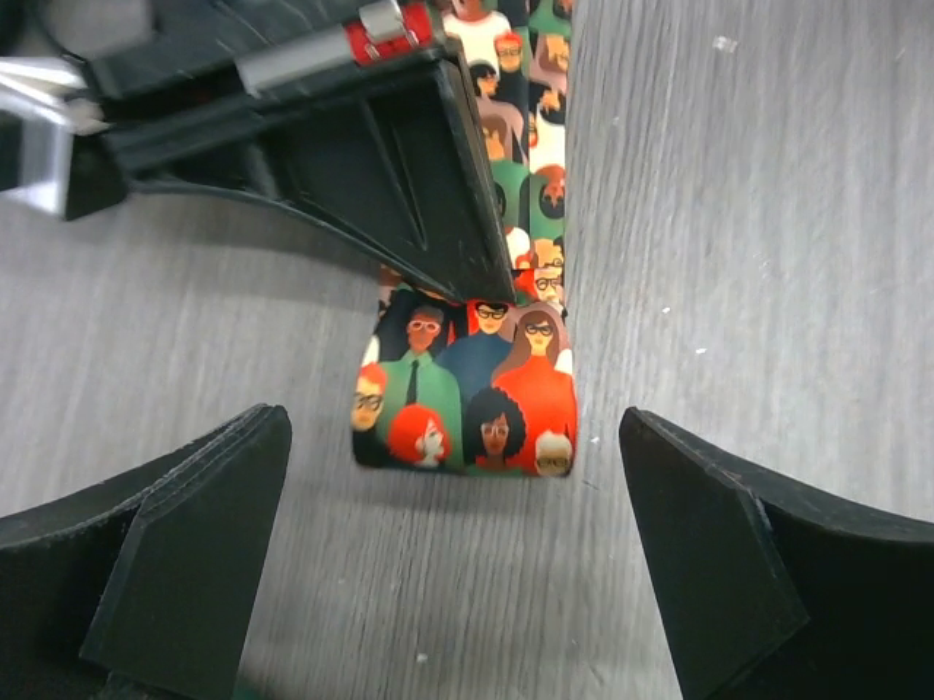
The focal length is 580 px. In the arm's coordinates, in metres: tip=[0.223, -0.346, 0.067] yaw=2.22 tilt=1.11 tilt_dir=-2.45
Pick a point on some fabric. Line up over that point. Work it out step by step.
Fabric: at (464, 385)
Spot straight below the gripper: (460, 429)
Error right in the image ~ 0.001 m
Error up in the image ~ 0.013 m
Image right, in the arm's axes = (cos(yaw), sin(yaw)) = (cos(2.22), sin(2.22)) = (-0.605, 0.797)
Image up, in the arm's axes = (-sin(yaw), cos(yaw)) = (-0.797, -0.605)
Move = error right * image right + error up * image up = 0.001 * (-0.605, 0.797) + 0.013 * (-0.797, -0.605) = (-0.011, -0.007) m
Goal = tip + move = (0.223, -0.346) + (-0.011, -0.007) = (0.212, -0.353) m
Distance to move = sqrt((-0.011)**2 + (-0.007)**2) = 0.013 m
Lined up before moving (within 0.02 m)? 0.013 < 0.02, so yes
